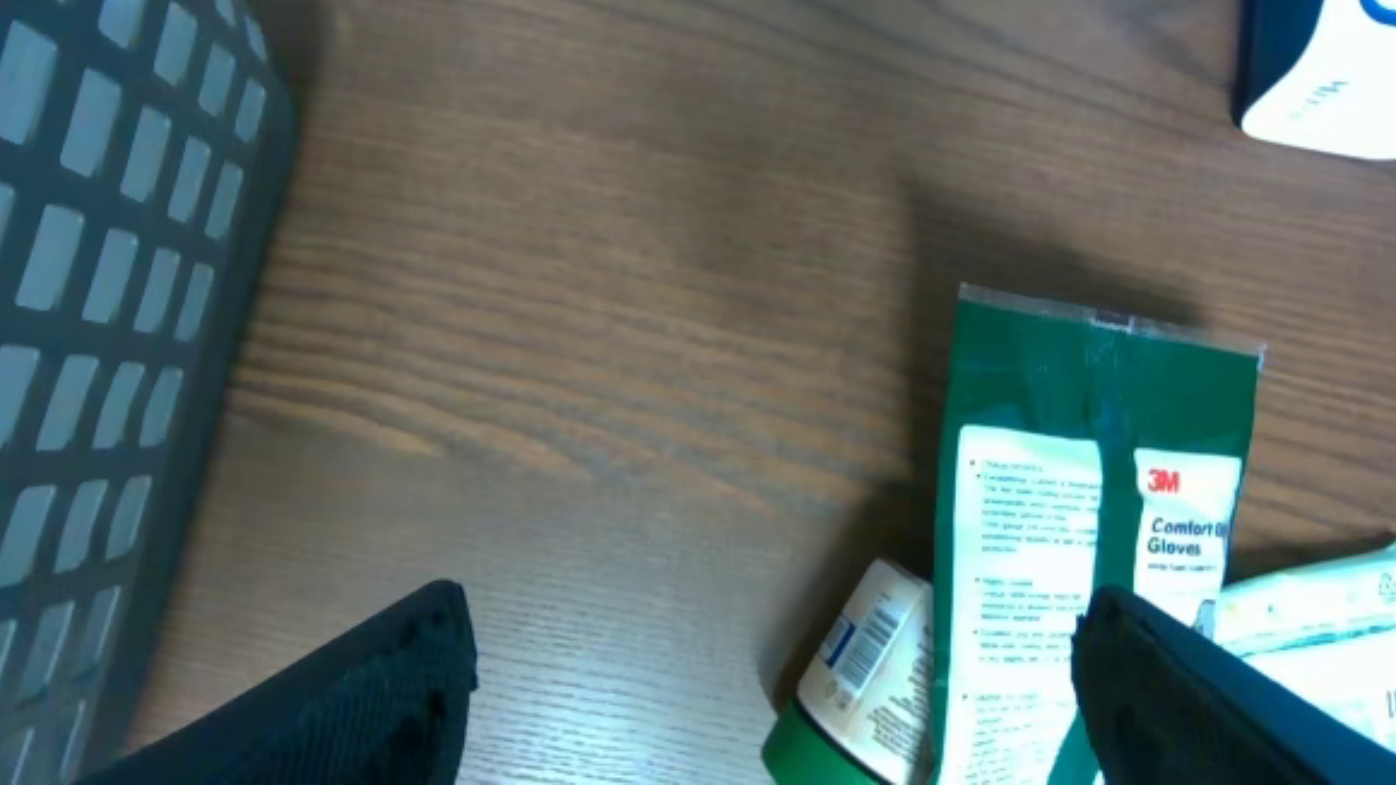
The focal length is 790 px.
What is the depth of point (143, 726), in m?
0.290
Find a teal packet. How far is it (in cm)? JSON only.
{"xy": [1096, 398], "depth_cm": 26.1}
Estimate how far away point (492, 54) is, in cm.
33.5
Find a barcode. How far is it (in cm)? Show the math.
Pixel: (867, 648)
Opposite edges: (845, 682), (890, 616)
Apparent size = √((890 - 845)² + (682 - 616)²) = 80 px
Real size ≈ 2.6 cm
Distance = focal length × real size / apparent size = 790 × 2.6 / 80 = 25.7 cm
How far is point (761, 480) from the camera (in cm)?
32.0
